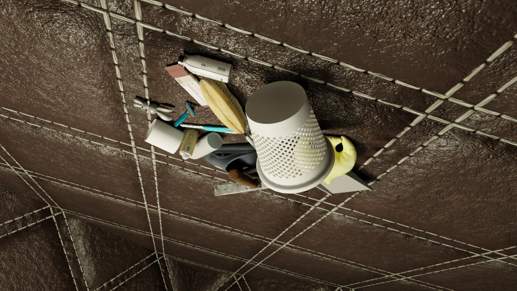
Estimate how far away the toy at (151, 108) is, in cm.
102.1
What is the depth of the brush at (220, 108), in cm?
90.4
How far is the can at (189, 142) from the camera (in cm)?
110.1
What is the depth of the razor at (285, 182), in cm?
120.3
